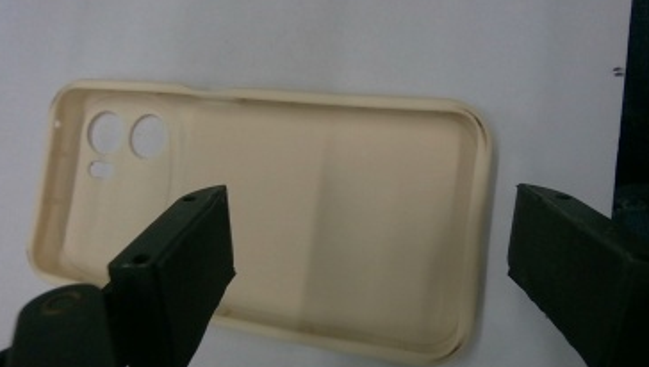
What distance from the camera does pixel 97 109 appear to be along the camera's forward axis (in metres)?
0.168

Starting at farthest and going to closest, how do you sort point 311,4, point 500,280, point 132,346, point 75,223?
1. point 75,223
2. point 311,4
3. point 500,280
4. point 132,346

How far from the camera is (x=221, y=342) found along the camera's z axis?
146 mm

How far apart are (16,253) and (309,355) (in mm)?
140

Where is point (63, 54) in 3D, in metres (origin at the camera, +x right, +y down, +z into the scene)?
(-0.117, -0.058, 0.177)

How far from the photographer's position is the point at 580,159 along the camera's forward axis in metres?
0.117

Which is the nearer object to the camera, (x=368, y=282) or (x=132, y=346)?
(x=132, y=346)

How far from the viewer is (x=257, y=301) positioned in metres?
0.143

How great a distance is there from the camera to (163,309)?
0.067 meters

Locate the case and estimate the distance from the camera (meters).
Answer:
[320, 207], 0.139 meters

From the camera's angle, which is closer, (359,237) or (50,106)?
(359,237)

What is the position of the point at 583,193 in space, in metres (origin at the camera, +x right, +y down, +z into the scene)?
(0.080, 0.003, 0.116)

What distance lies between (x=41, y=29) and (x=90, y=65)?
0.112 feet

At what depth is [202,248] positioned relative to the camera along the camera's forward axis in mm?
82

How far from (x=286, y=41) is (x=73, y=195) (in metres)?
0.111

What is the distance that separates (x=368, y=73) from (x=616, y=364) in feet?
0.351

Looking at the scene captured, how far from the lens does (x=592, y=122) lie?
11.7 centimetres

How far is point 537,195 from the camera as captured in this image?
0.283 feet
